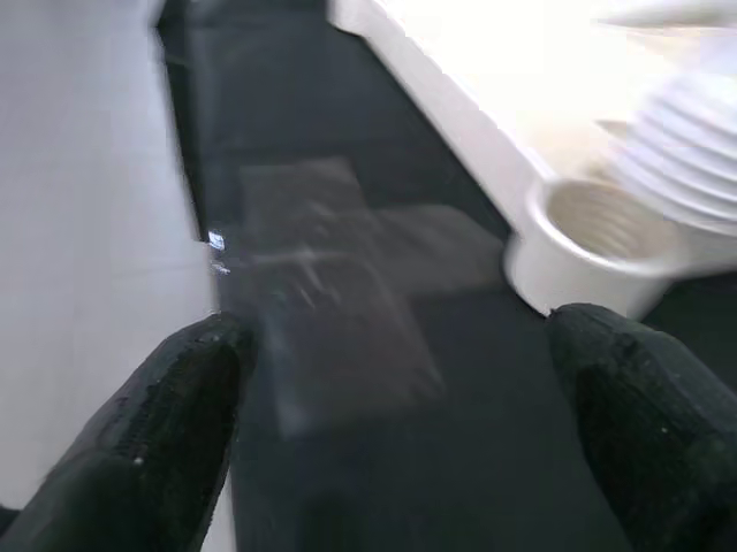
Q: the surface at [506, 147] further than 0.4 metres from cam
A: No
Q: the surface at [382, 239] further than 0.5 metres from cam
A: No
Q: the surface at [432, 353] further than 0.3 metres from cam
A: No
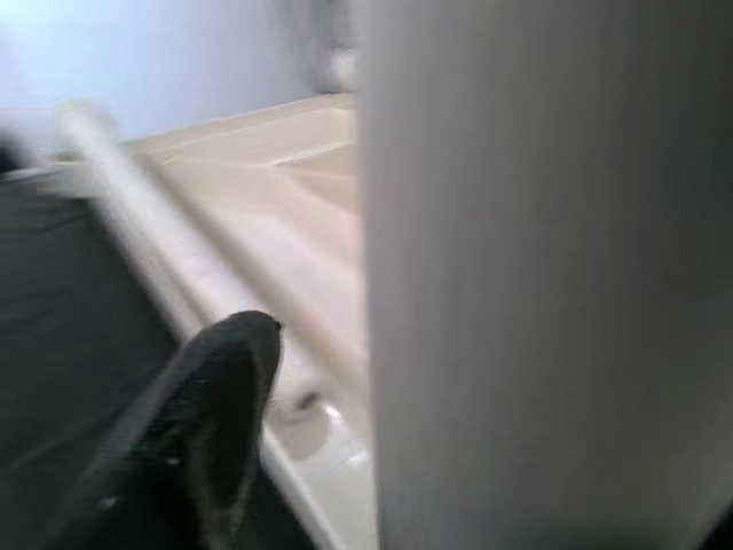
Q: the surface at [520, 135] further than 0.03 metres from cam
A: Yes
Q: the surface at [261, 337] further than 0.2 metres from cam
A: No
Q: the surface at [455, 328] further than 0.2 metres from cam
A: No
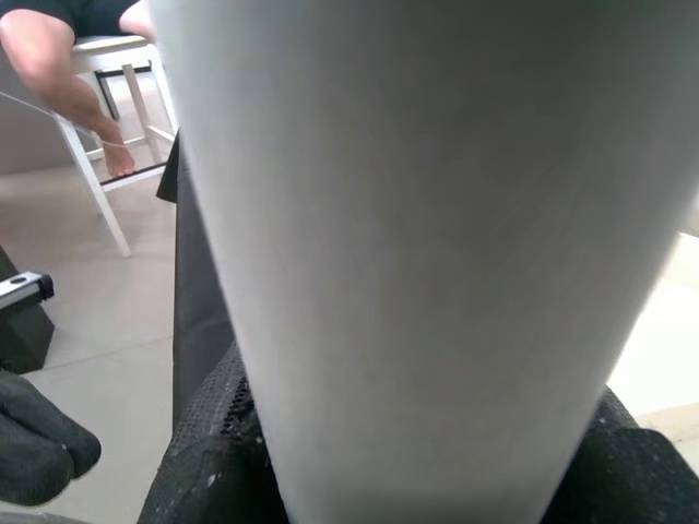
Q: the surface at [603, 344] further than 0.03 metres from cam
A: Yes
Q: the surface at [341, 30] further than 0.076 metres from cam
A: No
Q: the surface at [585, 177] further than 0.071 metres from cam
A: No
